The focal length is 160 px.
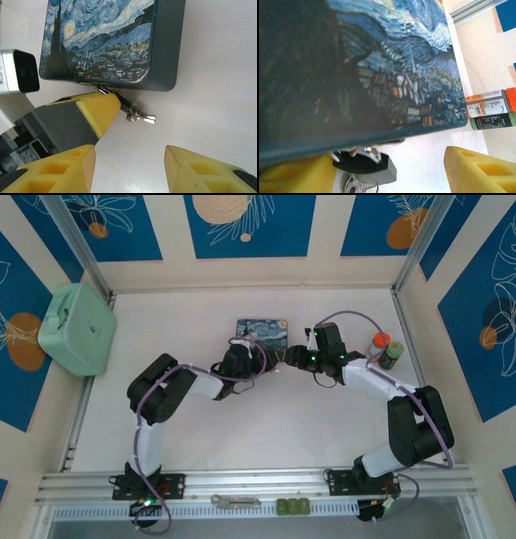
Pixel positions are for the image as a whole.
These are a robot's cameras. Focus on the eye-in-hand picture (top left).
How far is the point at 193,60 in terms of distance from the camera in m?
0.18

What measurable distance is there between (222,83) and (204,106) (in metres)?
0.03

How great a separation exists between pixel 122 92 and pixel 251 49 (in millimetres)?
153

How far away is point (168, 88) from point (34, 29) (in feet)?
1.36

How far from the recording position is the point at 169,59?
15.8 cm

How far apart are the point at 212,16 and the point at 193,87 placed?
7.9 centimetres

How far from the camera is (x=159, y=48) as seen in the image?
0.442 ft

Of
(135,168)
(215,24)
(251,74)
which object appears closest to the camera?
(251,74)

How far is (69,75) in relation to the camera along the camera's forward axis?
0.585ft

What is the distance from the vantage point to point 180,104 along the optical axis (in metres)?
0.18

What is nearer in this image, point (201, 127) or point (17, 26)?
point (201, 127)

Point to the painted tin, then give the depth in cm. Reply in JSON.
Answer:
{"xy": [108, 40], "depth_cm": 14.8}

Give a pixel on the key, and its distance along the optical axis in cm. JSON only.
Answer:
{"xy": [141, 117], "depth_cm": 20.3}

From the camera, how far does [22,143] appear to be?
134 millimetres

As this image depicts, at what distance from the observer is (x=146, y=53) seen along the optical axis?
0.12 metres

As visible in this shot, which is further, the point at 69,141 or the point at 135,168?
the point at 135,168

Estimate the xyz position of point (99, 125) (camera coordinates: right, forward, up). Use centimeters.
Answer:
(-2.2, 12.5, -2.4)

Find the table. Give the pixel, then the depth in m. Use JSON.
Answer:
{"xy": [216, 100], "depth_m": 0.158}

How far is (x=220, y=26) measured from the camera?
0.536 feet

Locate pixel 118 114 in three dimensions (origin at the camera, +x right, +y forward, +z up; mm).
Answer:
(-13, 227, -27)
